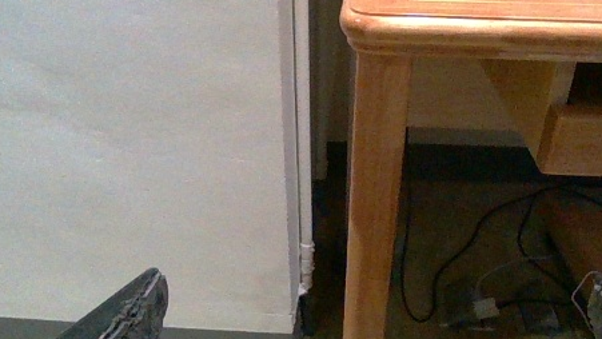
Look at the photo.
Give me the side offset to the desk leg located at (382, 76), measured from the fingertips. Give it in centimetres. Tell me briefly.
2.7 cm right, approximately.
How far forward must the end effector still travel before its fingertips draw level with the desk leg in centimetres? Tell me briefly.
Approximately 27.1 cm.
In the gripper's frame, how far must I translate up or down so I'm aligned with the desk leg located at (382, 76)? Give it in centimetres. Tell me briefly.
Move the gripper 5.0 cm down.
